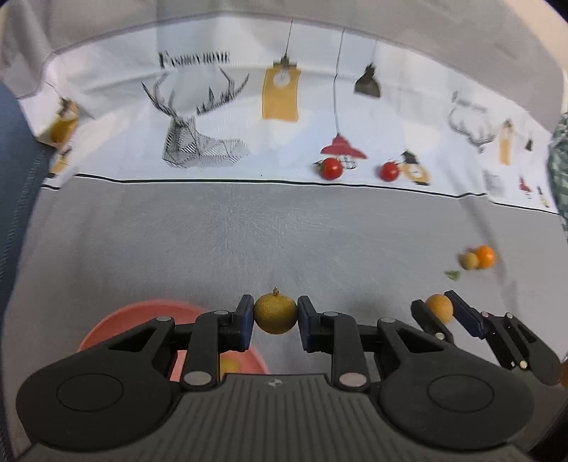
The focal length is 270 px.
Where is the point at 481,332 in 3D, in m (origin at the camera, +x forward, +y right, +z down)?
(0.161, 0.171, 0.079)

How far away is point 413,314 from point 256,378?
0.613 feet

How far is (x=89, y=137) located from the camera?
0.332 meters

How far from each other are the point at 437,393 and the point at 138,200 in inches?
13.63

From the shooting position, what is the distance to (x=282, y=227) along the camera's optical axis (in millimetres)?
318

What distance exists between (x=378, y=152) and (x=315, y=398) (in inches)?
17.27

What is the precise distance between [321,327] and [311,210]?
24.6 centimetres

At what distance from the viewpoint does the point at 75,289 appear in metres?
0.228

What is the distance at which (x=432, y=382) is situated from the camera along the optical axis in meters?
0.052

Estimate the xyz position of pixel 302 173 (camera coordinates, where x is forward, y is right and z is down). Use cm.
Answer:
(36.4, 3.5, -9.1)

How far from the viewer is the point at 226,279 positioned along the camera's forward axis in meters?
0.277

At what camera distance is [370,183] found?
37.5 cm

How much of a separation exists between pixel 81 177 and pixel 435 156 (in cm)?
61.2

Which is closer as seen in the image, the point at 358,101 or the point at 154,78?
the point at 154,78

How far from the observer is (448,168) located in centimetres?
42.8

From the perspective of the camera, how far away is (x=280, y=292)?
11.00 inches

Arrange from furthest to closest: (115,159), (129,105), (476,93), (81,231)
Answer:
(476,93) → (129,105) → (115,159) → (81,231)

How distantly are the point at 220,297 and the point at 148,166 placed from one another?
0.211 meters

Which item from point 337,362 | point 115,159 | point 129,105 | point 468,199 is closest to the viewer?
point 337,362

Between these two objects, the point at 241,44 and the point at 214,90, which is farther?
the point at 214,90

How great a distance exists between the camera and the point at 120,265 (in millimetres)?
258

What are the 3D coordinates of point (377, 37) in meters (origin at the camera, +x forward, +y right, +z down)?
(0.350, 0.182, -0.362)
